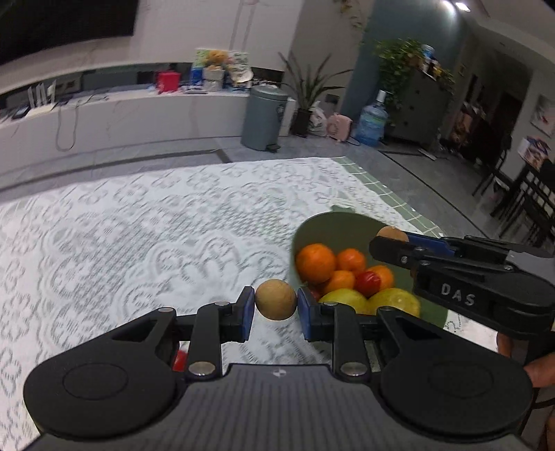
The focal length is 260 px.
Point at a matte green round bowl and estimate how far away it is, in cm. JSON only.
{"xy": [347, 226], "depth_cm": 34.2}
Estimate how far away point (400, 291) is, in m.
0.274
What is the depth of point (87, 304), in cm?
23.0
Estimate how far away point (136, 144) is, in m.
1.390
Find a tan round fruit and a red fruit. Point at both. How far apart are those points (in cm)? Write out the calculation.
Tan round fruit: pixel (276, 299), depth ≈ 14.4 cm
Red fruit: pixel (368, 282), depth ≈ 29.4 cm
Difference across the image ≈ 11.0 cm
Depth difference = 29.4 − 14.4 = 15.0 cm
Total distance = √(difference across the image² + depth difference²) = √(11.0² + 15.0²) = 18.6 cm
